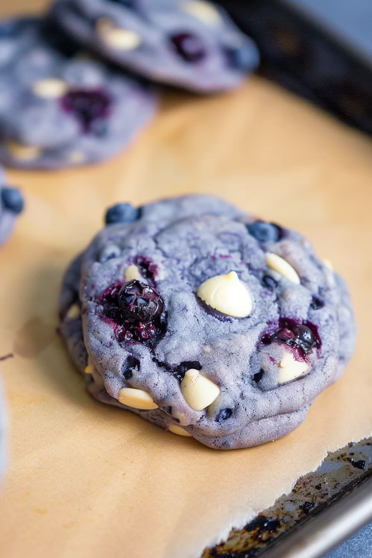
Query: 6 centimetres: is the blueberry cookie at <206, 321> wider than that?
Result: Yes.
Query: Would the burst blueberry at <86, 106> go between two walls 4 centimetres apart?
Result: Yes.
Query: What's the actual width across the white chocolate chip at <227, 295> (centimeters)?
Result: Around 1.5 centimetres, I'd say.
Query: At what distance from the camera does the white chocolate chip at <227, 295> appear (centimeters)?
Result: Depth: 24.5 centimetres.
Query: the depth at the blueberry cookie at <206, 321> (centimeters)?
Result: 24.5 centimetres, roughly.
